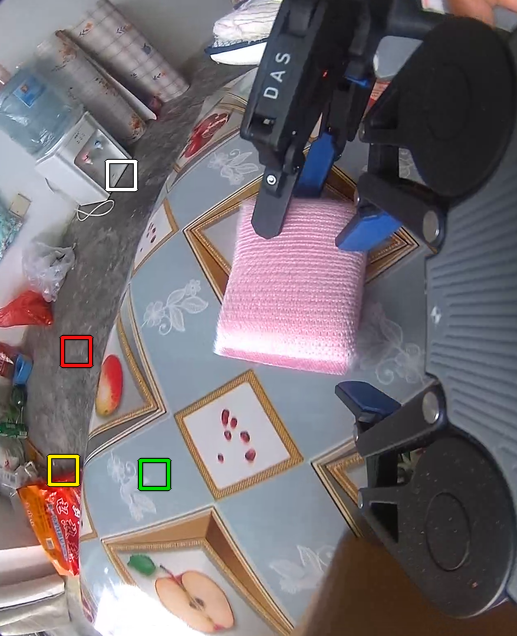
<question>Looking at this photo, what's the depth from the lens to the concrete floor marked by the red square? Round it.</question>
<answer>The camera depth at the concrete floor marked by the red square is 94 cm.</answer>
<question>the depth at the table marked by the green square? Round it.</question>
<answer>The table marked by the green square lies at roughly 20 cm from the camera.</answer>
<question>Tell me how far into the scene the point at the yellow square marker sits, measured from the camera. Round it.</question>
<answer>The camera is separated from the point at the yellow square marker by 83 cm.</answer>
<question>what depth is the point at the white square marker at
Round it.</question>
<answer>The distance between the lens and the point at the white square marker is 119 cm.</answer>
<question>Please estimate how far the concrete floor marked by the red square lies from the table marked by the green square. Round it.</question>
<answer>The actual distance between the concrete floor marked by the red square and the table marked by the green square is close to 94 cm.</answer>
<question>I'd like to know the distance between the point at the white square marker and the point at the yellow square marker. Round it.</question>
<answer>Taking depth into account, the point at the white square marker and the point at the yellow square marker are 124 cm apart.</answer>
